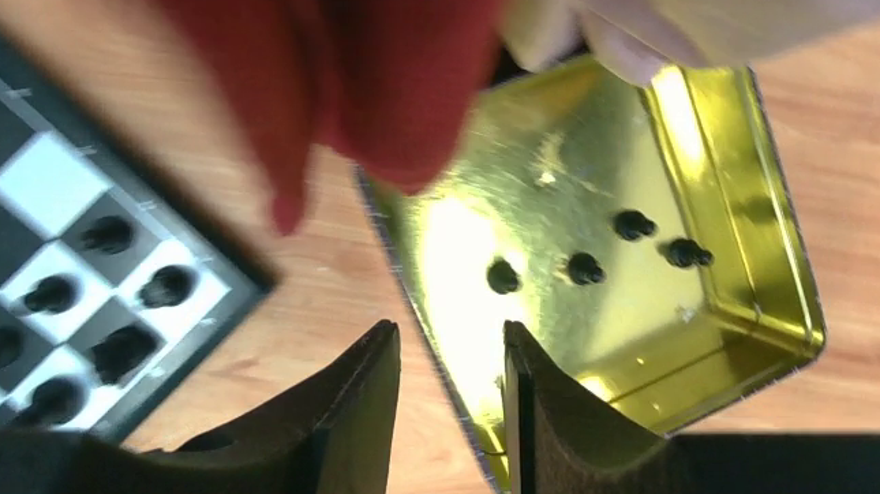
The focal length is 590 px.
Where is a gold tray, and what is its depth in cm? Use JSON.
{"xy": [673, 337], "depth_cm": 31.2}
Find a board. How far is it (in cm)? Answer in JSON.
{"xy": [79, 289], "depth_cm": 24.4}
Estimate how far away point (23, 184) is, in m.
0.236
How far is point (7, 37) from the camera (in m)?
0.241
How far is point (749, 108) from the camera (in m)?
0.256
